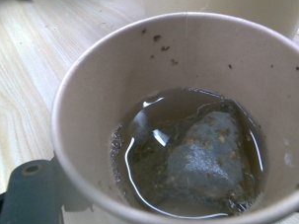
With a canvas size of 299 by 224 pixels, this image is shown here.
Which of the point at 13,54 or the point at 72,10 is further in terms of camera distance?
the point at 72,10

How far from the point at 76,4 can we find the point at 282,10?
25.4 centimetres

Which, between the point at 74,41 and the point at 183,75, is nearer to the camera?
the point at 183,75

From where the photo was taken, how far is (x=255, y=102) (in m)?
0.092

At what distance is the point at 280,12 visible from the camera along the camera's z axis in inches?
5.38

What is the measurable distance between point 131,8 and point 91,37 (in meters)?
0.070

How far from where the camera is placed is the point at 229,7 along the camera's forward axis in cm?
13.6

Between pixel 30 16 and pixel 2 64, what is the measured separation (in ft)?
0.326

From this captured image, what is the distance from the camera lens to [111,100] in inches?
3.79

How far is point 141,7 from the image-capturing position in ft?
0.855

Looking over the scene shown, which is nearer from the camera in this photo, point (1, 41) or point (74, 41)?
point (74, 41)

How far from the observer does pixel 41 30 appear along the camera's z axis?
0.256 metres

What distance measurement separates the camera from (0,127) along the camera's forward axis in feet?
0.555

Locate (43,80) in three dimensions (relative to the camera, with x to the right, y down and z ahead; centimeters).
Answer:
(-9.5, -2.9, 19.7)

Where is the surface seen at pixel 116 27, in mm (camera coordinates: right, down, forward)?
(-36, -94, 238)

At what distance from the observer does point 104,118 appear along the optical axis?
94 millimetres

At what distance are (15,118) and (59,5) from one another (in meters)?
0.195
